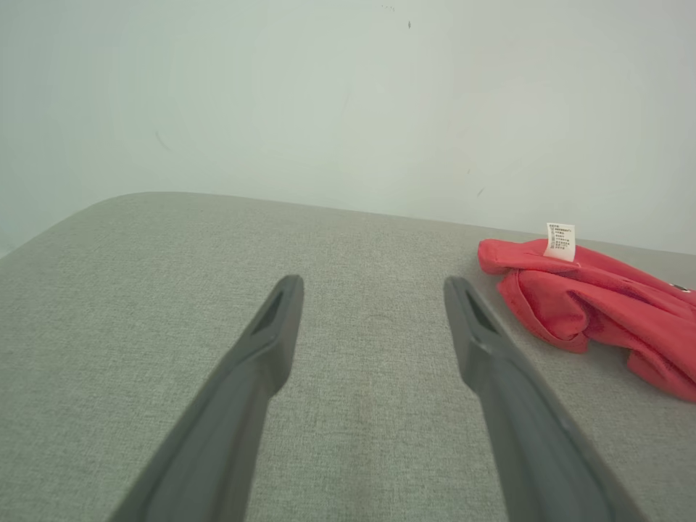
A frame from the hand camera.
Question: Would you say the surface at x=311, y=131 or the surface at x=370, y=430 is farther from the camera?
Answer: The surface at x=311, y=131 sits farther back.

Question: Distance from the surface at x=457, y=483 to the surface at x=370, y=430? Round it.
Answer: Approximately 2 in.

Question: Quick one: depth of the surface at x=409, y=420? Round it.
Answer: About 8 in from the camera.

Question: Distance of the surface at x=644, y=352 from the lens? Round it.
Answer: It's roughly 9 in from the lens.

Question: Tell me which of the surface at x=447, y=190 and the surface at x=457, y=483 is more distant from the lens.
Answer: The surface at x=447, y=190, by depth.

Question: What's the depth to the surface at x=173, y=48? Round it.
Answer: About 22 in from the camera.

